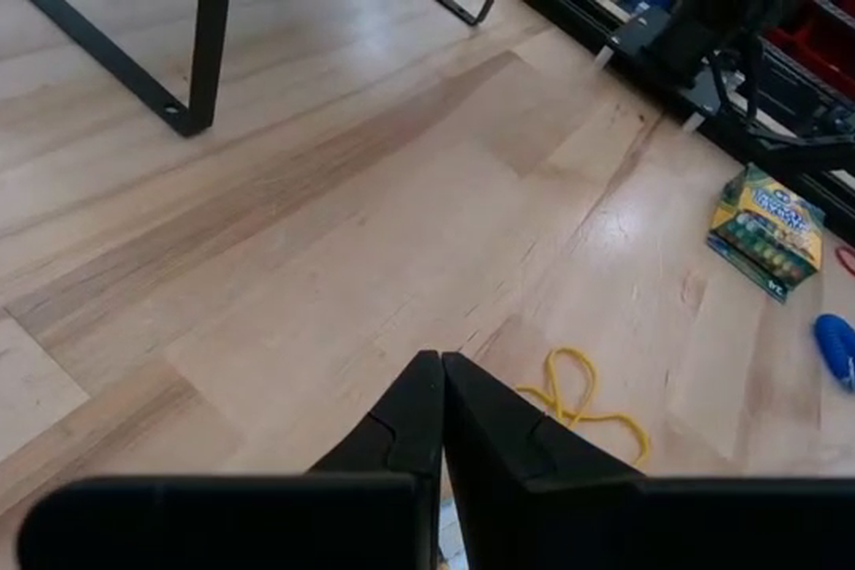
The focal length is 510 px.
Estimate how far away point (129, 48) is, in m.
0.270
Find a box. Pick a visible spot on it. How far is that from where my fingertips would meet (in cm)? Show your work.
Where the fingertips would meet: pixel (442, 379), depth ≈ 11.0 cm
Box: pixel (765, 235), depth ≈ 36.9 cm
Forward = object depth - fingertip depth = 36.9 - 11.0 = 25.9 cm
Right of the fingertips ≈ 25.9 cm
Down from the fingertips ≈ -5.9 cm
Distance = sqrt(forward^2 + right^2 + down^2) = sqrt(25.9^2 + 25.9^2 + (-5.9)^2) = 37.1 cm
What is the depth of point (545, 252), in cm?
30.1
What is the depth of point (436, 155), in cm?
31.5
